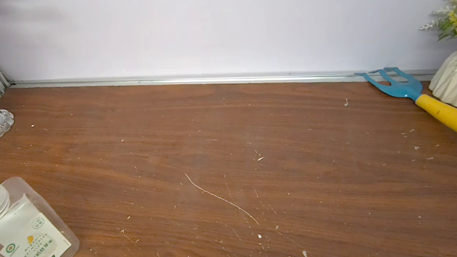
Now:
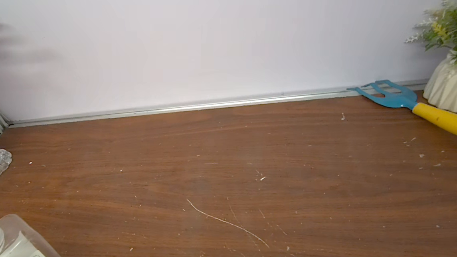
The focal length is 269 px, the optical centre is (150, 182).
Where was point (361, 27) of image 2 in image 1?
[377, 10]
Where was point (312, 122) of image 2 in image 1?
[315, 106]
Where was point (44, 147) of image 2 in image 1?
[47, 110]
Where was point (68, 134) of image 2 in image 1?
[71, 99]
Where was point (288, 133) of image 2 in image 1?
[290, 115]
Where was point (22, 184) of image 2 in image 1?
[24, 147]
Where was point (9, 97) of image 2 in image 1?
[11, 56]
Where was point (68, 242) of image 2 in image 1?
[68, 207]
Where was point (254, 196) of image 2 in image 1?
[250, 175]
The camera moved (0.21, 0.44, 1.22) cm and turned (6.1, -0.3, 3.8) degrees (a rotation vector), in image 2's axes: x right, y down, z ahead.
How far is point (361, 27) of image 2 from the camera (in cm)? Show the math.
Same point in image 1: (377, 10)
Lens distortion: small, but non-square pixels can throw off triangulation
Estimated depth ~ 47.8 cm
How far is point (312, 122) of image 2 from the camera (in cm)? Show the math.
Same point in image 1: (315, 106)
Lens distortion: small, but non-square pixels can throw off triangulation
Estimated depth ~ 49.0 cm
